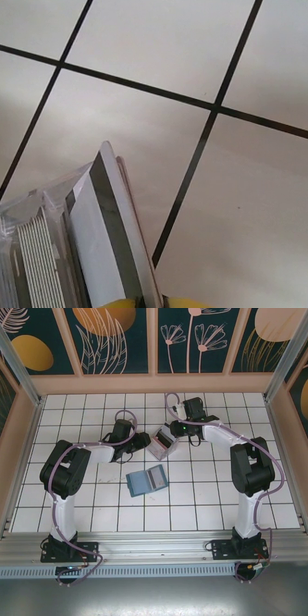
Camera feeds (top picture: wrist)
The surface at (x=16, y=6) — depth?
roughly 24.8cm

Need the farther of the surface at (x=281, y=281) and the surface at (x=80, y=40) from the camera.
the surface at (x=80, y=40)

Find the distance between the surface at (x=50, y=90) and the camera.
roughly 22.3cm

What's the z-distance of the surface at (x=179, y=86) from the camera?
roughly 20.3cm

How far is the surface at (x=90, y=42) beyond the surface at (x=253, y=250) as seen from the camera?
roughly 5.6cm

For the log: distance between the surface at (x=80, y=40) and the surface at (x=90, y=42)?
roughly 0.7cm

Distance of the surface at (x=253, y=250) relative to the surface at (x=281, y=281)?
roughly 1.8cm

